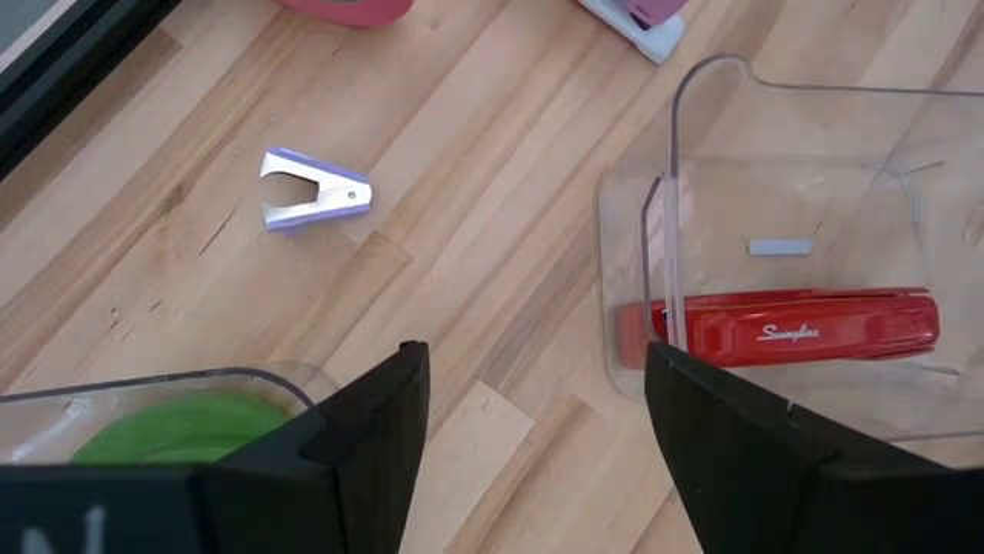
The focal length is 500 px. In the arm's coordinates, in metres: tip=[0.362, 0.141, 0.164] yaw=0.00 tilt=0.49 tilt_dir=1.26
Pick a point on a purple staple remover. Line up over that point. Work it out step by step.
Purple staple remover: pixel (343, 199)
Going straight down, the gripper lands at: (466, 352)
Error right in the picture: about -0.066 m
Error up in the picture: about 0.080 m
Picture right, in the arm's axes = (cos(yaw), sin(yaw)) = (cos(0.00), sin(0.00)) = (1.000, 0.000)
Picture up, in the arm's axes = (-sin(yaw), cos(yaw)) = (0.000, 1.000)
Move = error right * picture right + error up * picture up = -0.066 * (1.000, 0.000) + 0.080 * (0.000, 1.000) = (-0.066, 0.080) m
Target = tip + move = (0.362, 0.141) + (-0.066, 0.080) = (0.296, 0.221) m
Length of the move = sqrt((-0.066)^2 + 0.080^2) = 0.104 m
Lined up already (within 0.02 m)? 0.104 >= 0.02, so no
